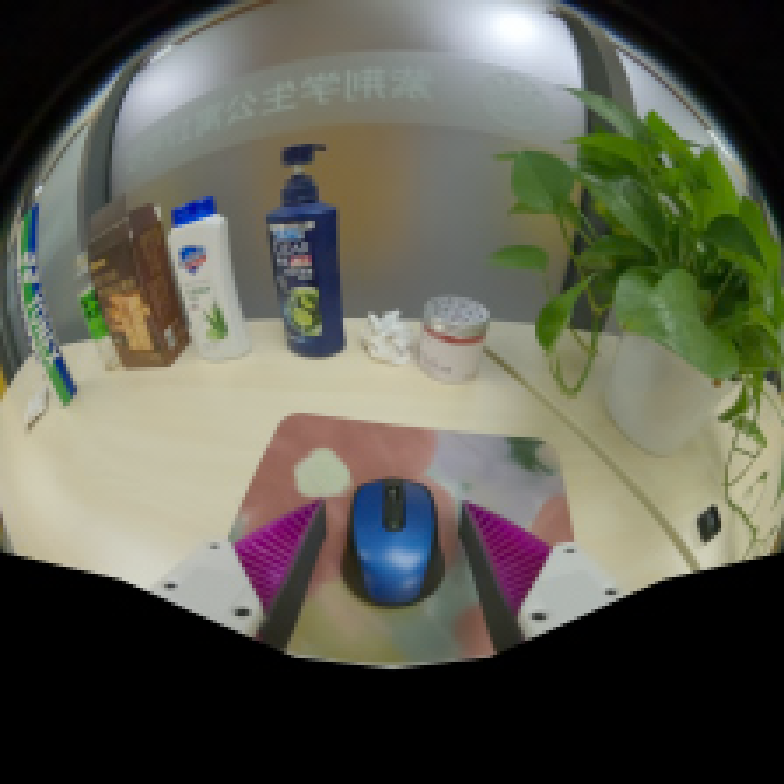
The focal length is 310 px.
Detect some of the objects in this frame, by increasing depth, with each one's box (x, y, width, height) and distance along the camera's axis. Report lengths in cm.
1. blue computer mouse: [343, 480, 101, 126]; 15.5 cm
2. small black plastic part: [382, 480, 24, 52]; 17.2 cm
3. white bottle: [168, 196, 84, 164]; 24.0 cm
4. colorful mouse pad: [231, 413, 343, 252]; 24.3 cm
5. dark blue pump bottle: [266, 144, 80, 213]; 25.0 cm
6. round tin can: [420, 298, 70, 87]; 28.8 cm
7. crumpled white tissue: [360, 312, 53, 52]; 34.1 cm

